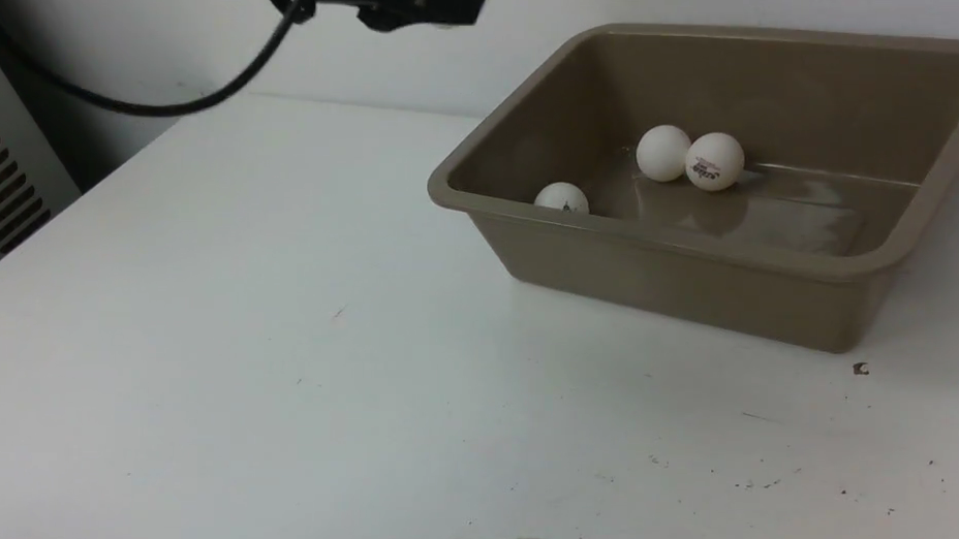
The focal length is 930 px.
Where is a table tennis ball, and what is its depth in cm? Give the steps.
Pixel: (714, 160)
Edges: (689, 148), (740, 174)
Size in the image = √((740 - 689)² + (174 - 148)²) = 57 px
Actual size ≈ 4.0 cm
Depth = focal length × actual size / size in the image = 930 × 4.0 / 57 = 65.3 cm
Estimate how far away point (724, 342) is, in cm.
57.3
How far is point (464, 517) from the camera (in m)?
0.53
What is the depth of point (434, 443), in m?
0.58
